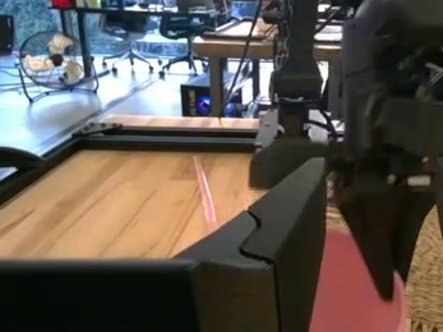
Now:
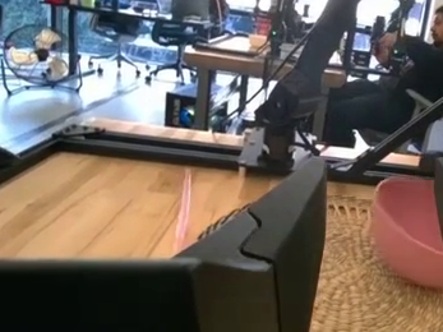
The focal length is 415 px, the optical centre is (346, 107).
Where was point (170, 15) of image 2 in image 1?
[176, 8]
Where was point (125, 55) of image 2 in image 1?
[137, 52]
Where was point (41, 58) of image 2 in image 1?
[56, 63]
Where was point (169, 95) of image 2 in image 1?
[183, 87]
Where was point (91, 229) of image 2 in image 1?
[118, 221]
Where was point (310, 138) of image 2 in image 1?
[325, 114]
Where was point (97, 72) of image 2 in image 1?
[112, 71]
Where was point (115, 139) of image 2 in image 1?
[133, 133]
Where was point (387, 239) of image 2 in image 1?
hidden
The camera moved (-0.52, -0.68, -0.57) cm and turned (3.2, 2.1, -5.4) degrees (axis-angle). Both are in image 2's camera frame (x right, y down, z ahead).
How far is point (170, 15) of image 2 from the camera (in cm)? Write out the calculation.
In image 1: (176, 8)
Lens distortion: small
Without the rotation = (176, 8) rotated by (-3.2, -2.1, 5.4) degrees = (169, 15)
Disparity in x = 169 - 170 = -1 px, too small to triangulate
Depth ≈ 391.0 cm
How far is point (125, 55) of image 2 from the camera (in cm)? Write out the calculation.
In image 1: (137, 52)
Lens distortion: small
Without the rotation = (137, 52) rotated by (-3.2, -2.1, 5.4) degrees = (124, 54)
Disparity in x = 124 - 125 = -1 px, too small to triangulate
Depth ≈ 413.7 cm
